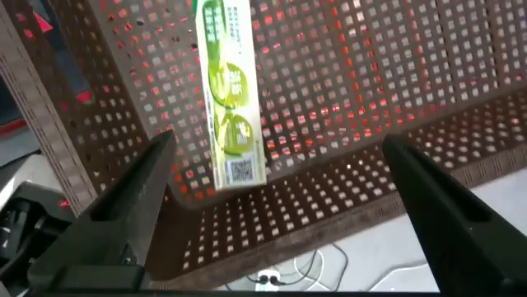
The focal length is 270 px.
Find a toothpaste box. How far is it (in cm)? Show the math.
Location: (235, 159)
Edge pixels: (204, 95), (257, 90)
Size in pixels = √((257 − 204)² + (95 − 90)²) = 53 px
Actual size ≈ 3.6 cm
Distance from the camera = focal length × actual size / size in pixels = 270 × 3.6 / 53 = 18.3 cm
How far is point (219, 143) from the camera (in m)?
0.190
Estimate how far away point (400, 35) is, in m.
0.260
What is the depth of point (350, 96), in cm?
25.6
